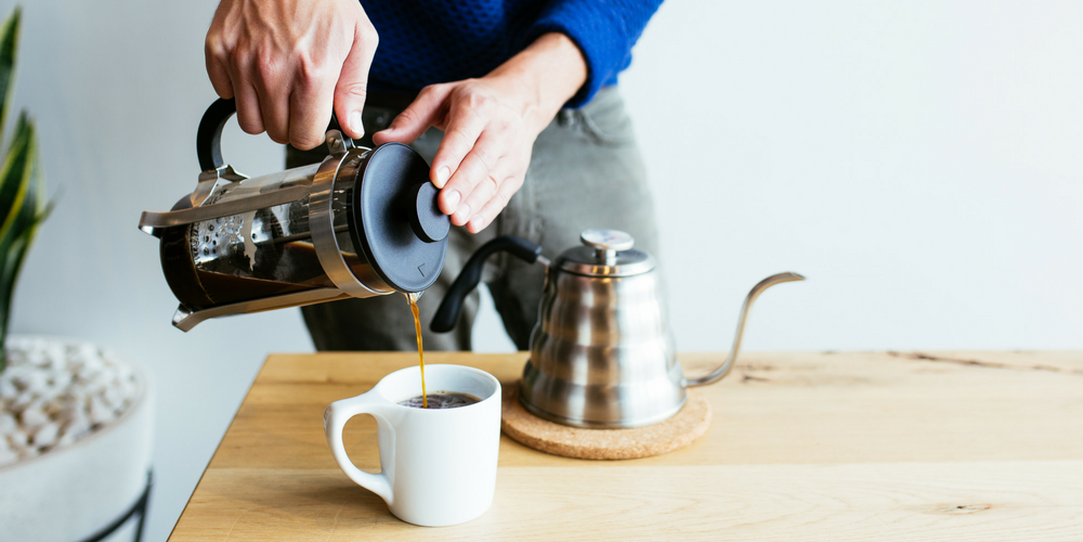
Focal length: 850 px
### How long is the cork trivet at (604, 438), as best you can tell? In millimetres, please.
It's about 158 mm long.

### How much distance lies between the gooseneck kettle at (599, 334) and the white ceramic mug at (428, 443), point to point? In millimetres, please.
I'd say 186 mm.

